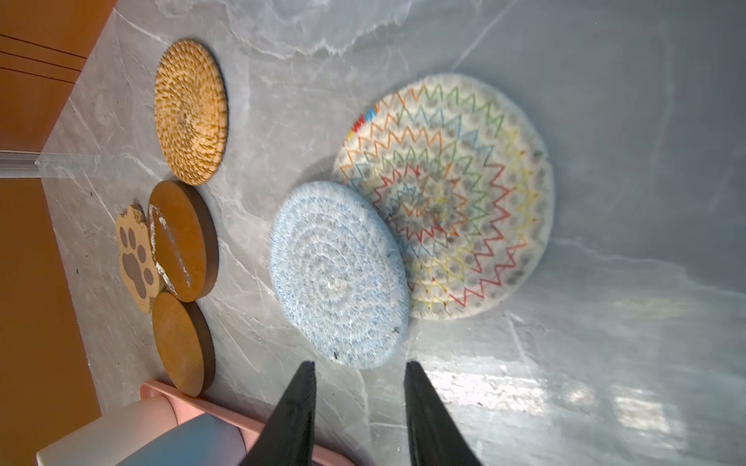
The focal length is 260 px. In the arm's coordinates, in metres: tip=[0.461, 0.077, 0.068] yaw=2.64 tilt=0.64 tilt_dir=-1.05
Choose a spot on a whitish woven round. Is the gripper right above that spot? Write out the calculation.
Whitish woven round: at (464, 194)
Where the gripper would land: (402, 328)
Gap right in the image: about 0.023 m
Gap up in the image: about 0.060 m
Image right, in the arm's axes = (cos(yaw), sin(yaw)) = (cos(2.64), sin(2.64)) = (-0.877, 0.481)
Image up, in the arm's axes = (-sin(yaw), cos(yaw)) = (-0.481, -0.877)
Move = gap right * image right + gap up * image up = 0.023 * (-0.877, 0.481) + 0.060 * (-0.481, -0.877) = (-0.049, -0.042) m
Target = tip + move = (0.461, 0.077) + (-0.049, -0.042) = (0.412, 0.035) m
Distance to move = sqrt((-0.049)^2 + (-0.042)^2) = 0.065 m
Lined up (within 0.02 m)? 0.065 >= 0.02, so no
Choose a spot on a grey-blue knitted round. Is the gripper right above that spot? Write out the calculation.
Grey-blue knitted round: at (339, 274)
Where the gripper would land: (402, 328)
Gap right in the image: about -0.042 m
Gap up in the image: about 0.016 m
Image right, in the arm's axes = (cos(yaw), sin(yaw)) = (cos(2.64), sin(2.64)) = (-0.877, 0.481)
Image up, in the arm's axes = (-sin(yaw), cos(yaw)) = (-0.481, -0.877)
Move = gap right * image right + gap up * image up = -0.042 * (-0.877, 0.481) + 0.016 * (-0.481, -0.877) = (0.029, -0.034) m
Target = tip + move = (0.461, 0.077) + (0.029, -0.034) = (0.490, 0.043) m
Distance to move = sqrt(0.029^2 + (-0.034)^2) = 0.045 m
Lined up (within 0.02 m)? 0.045 >= 0.02, so no
